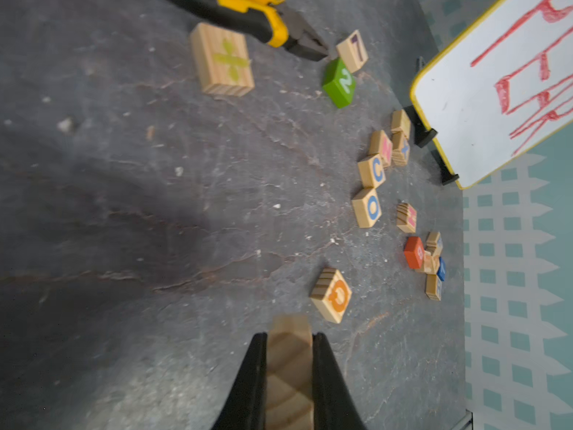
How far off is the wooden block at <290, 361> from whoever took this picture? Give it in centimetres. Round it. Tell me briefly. The wooden block at <290, 361> sits 9 cm from the camera.
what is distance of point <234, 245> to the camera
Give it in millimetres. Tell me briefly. The camera is separated from point <234, 245> by 152 mm.
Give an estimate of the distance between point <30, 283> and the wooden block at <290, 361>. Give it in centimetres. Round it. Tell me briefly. Point <30, 283> and the wooden block at <290, 361> are 10 cm apart.
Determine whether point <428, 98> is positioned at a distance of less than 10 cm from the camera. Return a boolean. false
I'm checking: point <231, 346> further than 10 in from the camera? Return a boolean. false
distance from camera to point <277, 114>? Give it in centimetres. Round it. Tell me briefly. From where the picture was taken, point <277, 114> is about 18 cm away.
